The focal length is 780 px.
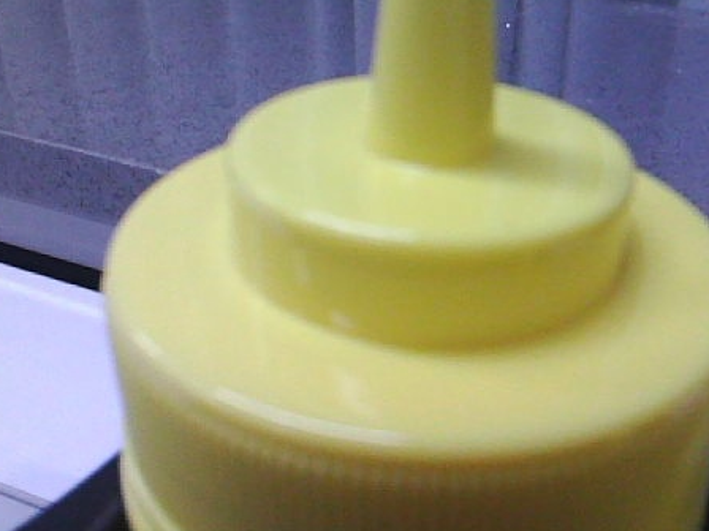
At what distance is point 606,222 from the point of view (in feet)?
0.208

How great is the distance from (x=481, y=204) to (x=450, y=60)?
0.043ft

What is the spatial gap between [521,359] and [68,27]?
66.5cm

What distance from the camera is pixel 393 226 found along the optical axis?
0.198 feet

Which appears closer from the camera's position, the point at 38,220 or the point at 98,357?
the point at 98,357

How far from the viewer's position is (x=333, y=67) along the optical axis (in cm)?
58.2

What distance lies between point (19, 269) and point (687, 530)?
1.647 ft

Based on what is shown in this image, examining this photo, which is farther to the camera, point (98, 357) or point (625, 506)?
point (98, 357)

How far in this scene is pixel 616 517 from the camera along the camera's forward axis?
6.0cm

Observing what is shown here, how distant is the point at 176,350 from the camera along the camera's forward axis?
62 mm

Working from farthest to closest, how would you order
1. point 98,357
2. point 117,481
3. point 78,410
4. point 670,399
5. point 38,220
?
point 38,220, point 98,357, point 78,410, point 117,481, point 670,399

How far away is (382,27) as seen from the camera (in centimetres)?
7.0

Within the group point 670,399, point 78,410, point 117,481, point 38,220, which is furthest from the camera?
point 38,220

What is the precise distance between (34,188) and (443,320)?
0.445 metres

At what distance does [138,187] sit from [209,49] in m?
0.222

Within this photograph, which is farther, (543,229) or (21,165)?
(21,165)

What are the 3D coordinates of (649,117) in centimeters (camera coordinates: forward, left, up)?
(51.0, -19.7, 9.9)

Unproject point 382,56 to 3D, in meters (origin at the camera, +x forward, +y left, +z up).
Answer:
(0.070, -0.002, 0.019)

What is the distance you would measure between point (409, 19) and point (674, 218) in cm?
3.5

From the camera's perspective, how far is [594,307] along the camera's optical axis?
0.067m

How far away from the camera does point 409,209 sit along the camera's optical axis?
0.062 metres

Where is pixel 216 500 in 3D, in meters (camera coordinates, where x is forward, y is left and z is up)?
(0.063, 0.011, -0.019)

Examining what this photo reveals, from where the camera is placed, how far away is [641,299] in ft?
0.222
